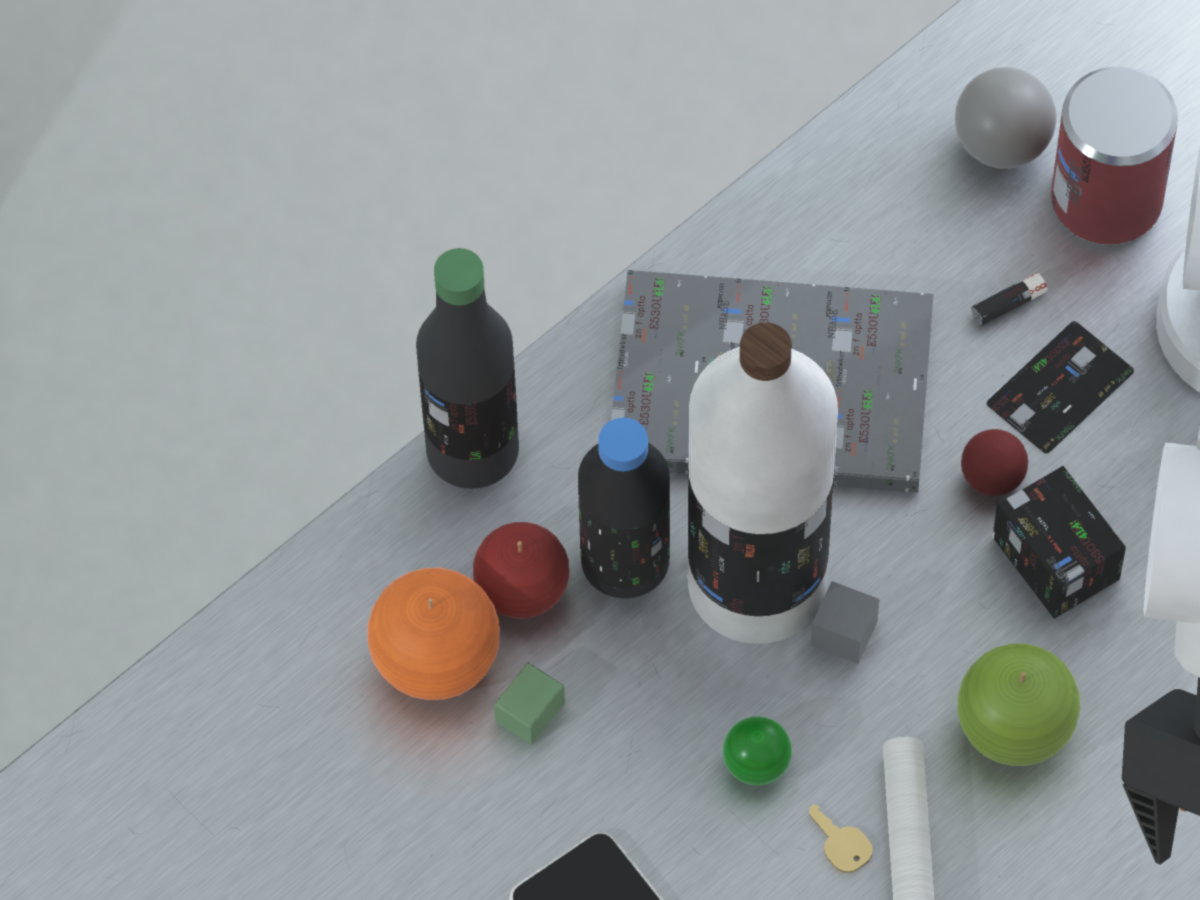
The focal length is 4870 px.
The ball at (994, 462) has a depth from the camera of 3.07 m.
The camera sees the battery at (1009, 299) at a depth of 3.16 m.
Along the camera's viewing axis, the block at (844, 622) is 3.03 m out.
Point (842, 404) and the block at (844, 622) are 0.16 m apart.
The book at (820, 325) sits 3.15 m from the camera.
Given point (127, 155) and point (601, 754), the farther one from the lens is point (127, 155).
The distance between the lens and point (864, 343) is 3.14 m.
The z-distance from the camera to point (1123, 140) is 3.10 m.
